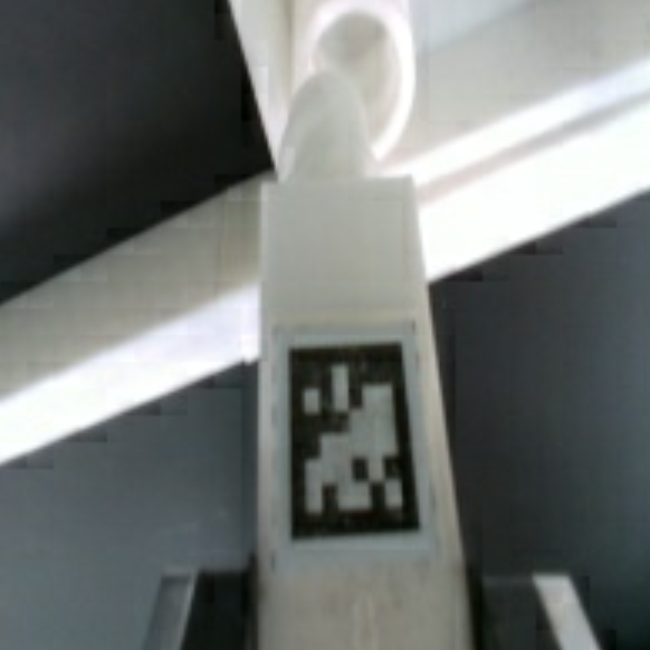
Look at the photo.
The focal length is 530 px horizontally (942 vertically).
> I wonder if the spot at (1, 628) is further away from the camera than the spot at (641, 179). (Y/N)
Y
> depth check: the spot at (149, 236) beyond the spot at (497, 477)? (Y/N)
N
> Camera distance of the spot at (490, 299)?
0.231 m
> whether the spot at (206, 206) is farther from the viewer than the spot at (490, 65)
(Y/N)
Y
